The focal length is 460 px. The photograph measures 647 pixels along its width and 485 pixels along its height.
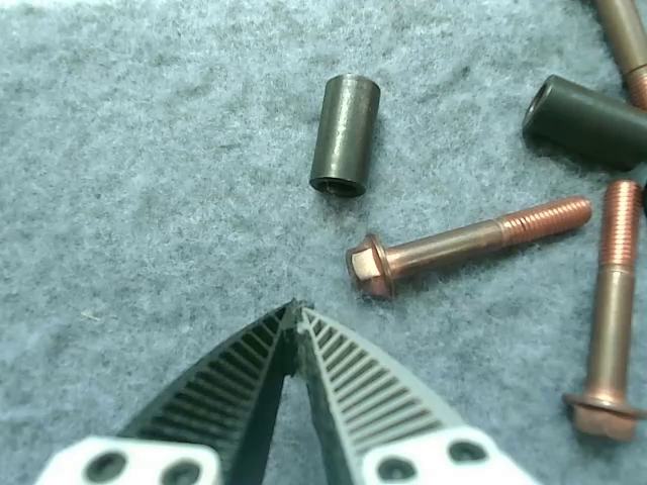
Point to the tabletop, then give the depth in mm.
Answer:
(132,151), 154 mm

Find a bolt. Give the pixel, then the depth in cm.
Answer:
(465, 244), 13.3 cm

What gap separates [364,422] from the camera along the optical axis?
8.3cm

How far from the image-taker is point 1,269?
14.9 centimetres

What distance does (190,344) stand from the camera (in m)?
0.141

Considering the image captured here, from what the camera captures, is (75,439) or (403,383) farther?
(75,439)

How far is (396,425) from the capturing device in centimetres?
8.1

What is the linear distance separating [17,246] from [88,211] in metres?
0.026

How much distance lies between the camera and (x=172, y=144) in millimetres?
154

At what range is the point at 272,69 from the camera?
0.157 m

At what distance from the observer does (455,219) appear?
5.65 inches

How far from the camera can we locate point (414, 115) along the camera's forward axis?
15.1cm

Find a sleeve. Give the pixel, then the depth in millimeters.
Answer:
(346,134), 136 millimeters

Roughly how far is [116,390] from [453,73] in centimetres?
14.8

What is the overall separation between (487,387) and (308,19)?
0.439 ft

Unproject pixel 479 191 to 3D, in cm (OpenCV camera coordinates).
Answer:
(5.0, -1.6, 14.5)

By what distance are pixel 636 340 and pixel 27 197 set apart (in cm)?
19.7

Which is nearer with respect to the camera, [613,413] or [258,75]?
[613,413]

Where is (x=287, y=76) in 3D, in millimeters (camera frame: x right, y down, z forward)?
(-12, -57, 156)

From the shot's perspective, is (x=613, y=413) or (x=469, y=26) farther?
(x=469, y=26)
